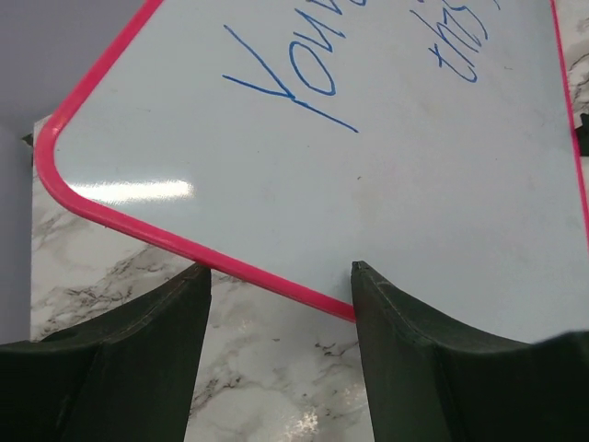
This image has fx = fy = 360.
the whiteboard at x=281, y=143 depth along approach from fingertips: 4.2 cm.
